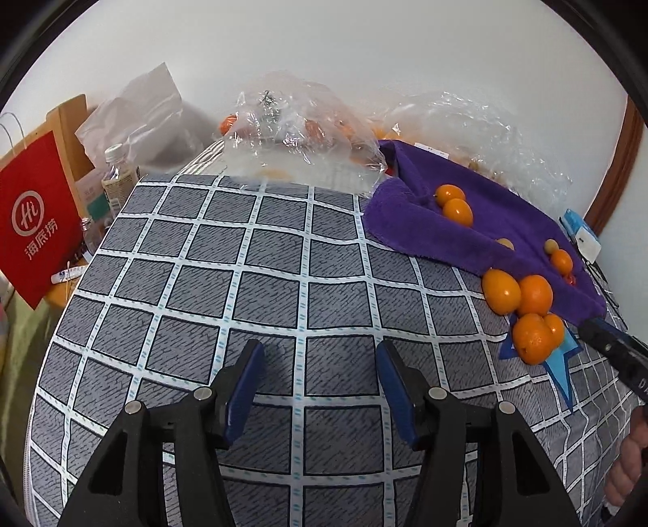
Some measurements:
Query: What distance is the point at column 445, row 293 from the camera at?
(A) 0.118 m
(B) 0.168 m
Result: (B)
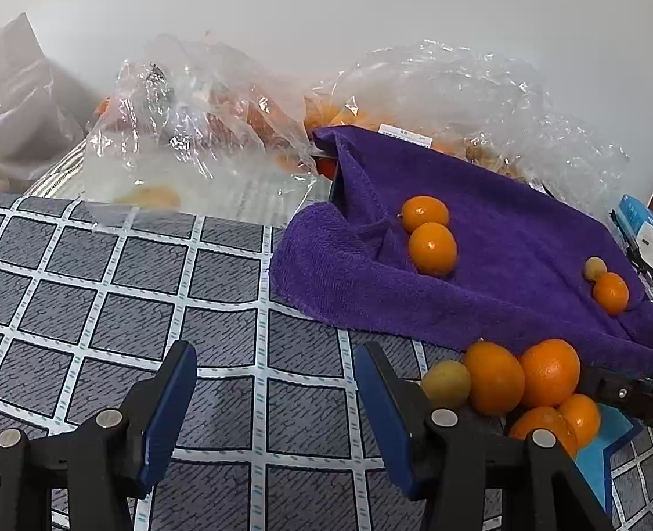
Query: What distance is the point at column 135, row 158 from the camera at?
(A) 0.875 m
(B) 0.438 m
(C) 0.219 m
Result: (C)
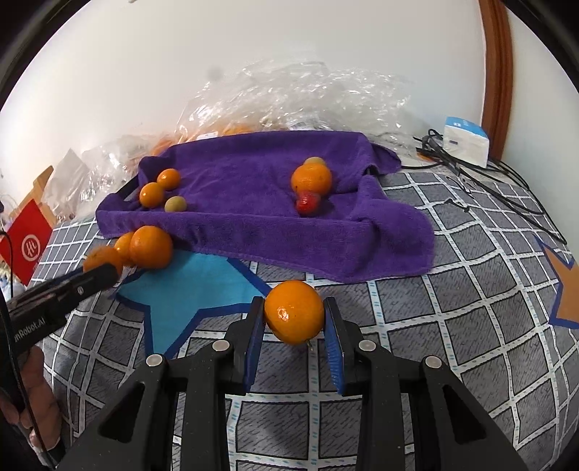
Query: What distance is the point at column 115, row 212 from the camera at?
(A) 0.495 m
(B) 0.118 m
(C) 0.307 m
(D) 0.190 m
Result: (D)
